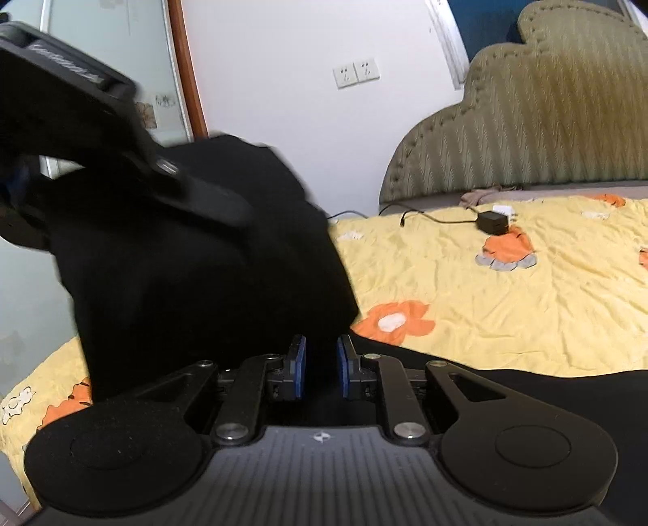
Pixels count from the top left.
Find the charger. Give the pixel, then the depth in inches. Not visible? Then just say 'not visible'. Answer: (492,221), 20.5 in
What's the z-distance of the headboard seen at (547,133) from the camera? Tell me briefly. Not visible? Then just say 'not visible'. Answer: 31.5 in from the camera.
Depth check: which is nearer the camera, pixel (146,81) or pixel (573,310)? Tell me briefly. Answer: Going with pixel (573,310).
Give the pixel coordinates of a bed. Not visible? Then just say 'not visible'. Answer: (527,316)
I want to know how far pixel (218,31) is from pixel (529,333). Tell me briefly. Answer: approx 64.6 in
